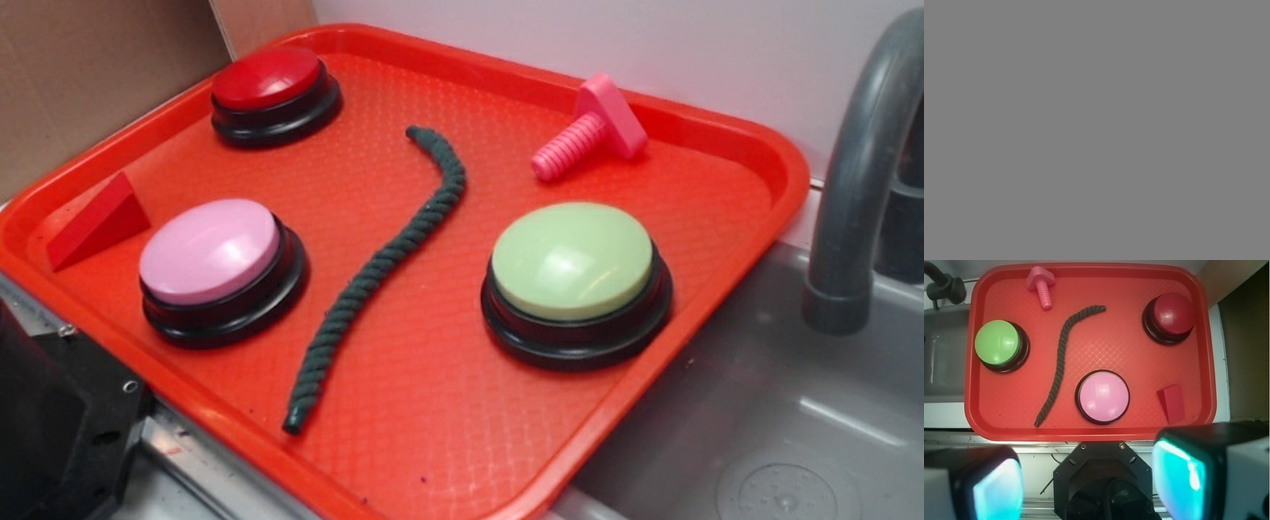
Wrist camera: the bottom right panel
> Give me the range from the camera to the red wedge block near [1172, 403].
About 28.1 cm.
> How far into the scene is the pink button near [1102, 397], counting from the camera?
About 25.9 cm.
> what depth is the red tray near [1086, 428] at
About 28.9 cm.
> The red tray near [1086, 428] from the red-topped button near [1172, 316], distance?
About 22.3 cm.
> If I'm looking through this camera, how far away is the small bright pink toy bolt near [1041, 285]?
About 28.3 cm.
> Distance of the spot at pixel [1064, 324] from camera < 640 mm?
Yes.
